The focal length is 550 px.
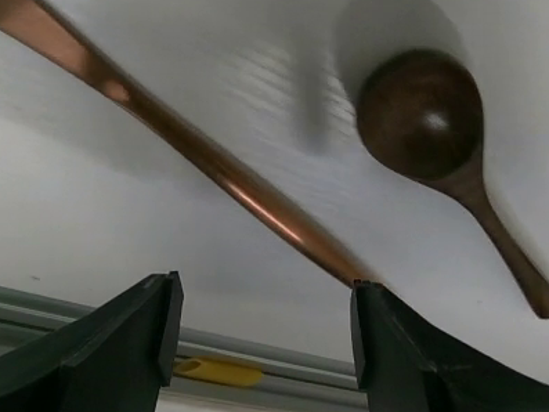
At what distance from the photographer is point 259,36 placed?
13.4 centimetres

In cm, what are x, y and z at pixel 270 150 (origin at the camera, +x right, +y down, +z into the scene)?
(-0.1, -1.6, 15.9)

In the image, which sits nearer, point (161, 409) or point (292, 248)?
point (292, 248)

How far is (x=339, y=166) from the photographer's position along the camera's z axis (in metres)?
0.17

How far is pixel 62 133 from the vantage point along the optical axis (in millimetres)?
148

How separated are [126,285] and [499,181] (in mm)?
134

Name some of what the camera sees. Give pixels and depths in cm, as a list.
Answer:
- copper knife [118,91]: 14.0 cm
- spoon [429,126]: 14.0 cm

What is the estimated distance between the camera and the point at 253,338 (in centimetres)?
22.8

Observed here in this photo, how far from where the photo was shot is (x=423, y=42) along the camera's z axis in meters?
0.14

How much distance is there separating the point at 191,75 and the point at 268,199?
4.8cm

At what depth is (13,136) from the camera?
0.483 ft

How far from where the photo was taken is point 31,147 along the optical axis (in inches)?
5.91

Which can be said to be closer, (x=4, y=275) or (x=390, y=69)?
(x=390, y=69)

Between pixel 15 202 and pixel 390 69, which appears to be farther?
pixel 15 202

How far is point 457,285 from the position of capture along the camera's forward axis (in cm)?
21.5

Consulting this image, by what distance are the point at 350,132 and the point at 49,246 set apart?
0.341 feet

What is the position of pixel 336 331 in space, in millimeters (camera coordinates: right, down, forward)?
(27, 53, 230)

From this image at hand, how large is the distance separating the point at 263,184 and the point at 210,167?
1.8cm
